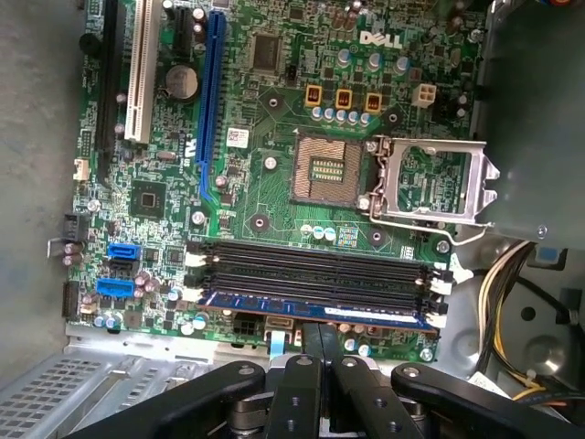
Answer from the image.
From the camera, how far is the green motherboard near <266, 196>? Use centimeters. It's about 22.8 cm away.
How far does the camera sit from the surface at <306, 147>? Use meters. That's 0.224 m.
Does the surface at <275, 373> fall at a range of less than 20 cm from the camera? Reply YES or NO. YES
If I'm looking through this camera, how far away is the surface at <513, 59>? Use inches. 8.0 in.
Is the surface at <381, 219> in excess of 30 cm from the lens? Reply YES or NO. NO
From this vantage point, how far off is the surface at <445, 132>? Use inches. About 8.8 in from the camera.
